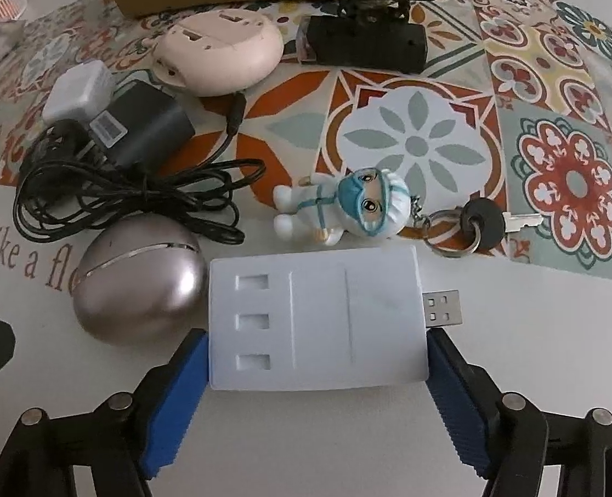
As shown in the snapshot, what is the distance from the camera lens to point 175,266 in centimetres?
11.5

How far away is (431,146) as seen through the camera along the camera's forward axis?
14.8cm

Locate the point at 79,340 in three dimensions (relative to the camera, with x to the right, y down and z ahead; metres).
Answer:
(-0.113, 0.046, 0.136)

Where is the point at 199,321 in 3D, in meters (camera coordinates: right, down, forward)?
(-0.044, 0.030, 0.133)

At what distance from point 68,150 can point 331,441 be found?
0.19 m

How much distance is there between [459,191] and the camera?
0.14 meters

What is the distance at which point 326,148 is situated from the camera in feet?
0.50

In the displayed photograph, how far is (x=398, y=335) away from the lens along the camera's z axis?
10.6cm

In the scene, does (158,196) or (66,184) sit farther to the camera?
(66,184)

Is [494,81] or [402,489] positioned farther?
[494,81]

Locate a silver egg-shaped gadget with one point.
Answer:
(140, 287)

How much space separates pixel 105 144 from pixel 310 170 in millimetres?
97

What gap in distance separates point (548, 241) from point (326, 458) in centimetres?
13.4

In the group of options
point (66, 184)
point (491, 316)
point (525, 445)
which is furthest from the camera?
point (66, 184)

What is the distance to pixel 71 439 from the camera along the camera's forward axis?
0.201ft

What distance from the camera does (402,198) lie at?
0.378 feet

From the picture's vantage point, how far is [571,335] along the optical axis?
0.368ft
